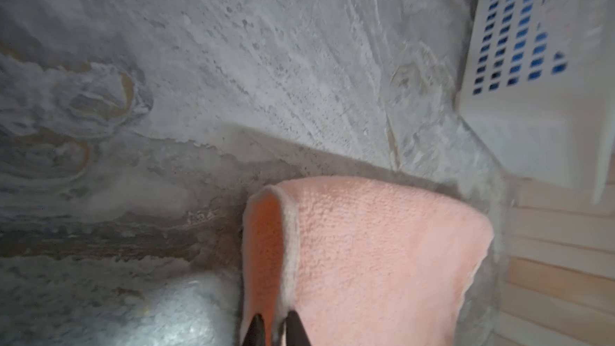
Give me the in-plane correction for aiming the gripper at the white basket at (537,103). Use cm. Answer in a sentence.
Getting the TCP in line with the white basket takes 22.7 cm to the right and 6.1 cm up.
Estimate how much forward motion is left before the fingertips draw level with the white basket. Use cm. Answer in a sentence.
The approach depth from the fingertips to the white basket is about 14.7 cm.
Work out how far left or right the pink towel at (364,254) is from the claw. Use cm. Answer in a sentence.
For the fingers to line up with the pink towel, the hand should shift 6.3 cm to the right.
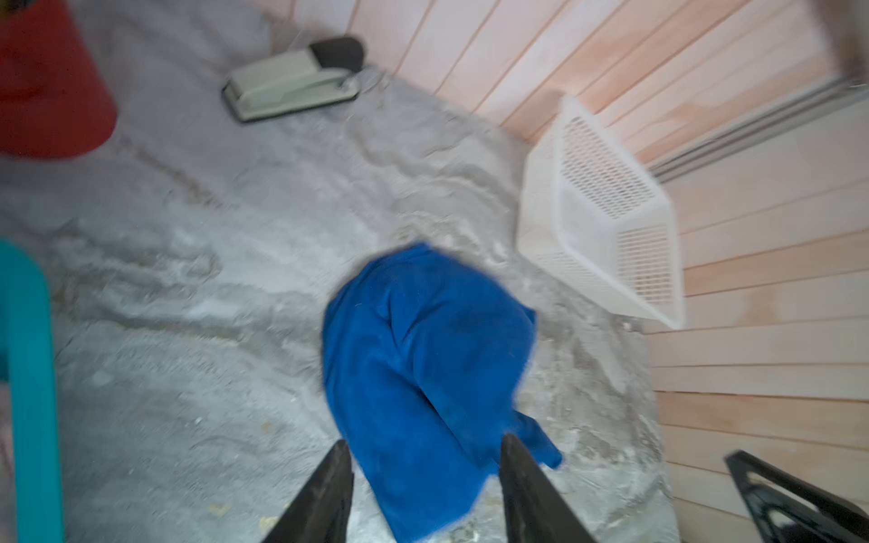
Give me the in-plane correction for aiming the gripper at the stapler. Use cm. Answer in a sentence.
Getting the TCP in line with the stapler takes 12.9 cm to the left and 11.6 cm up.
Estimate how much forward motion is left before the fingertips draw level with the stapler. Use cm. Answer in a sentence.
The approach depth from the fingertips to the stapler is about 29.8 cm.
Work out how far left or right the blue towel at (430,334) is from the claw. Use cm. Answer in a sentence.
For the fingers to line up with the blue towel, the hand should shift 0.7 cm to the right.
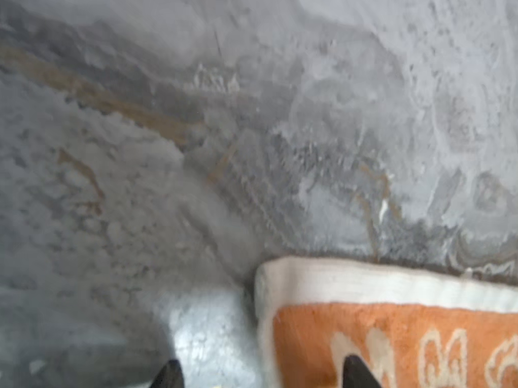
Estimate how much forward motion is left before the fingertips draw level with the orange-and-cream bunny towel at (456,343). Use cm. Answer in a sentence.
The approach depth from the fingertips to the orange-and-cream bunny towel is about 4.2 cm.
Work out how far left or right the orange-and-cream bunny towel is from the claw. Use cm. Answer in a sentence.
For the fingers to line up with the orange-and-cream bunny towel, the hand should shift 8.7 cm to the right.
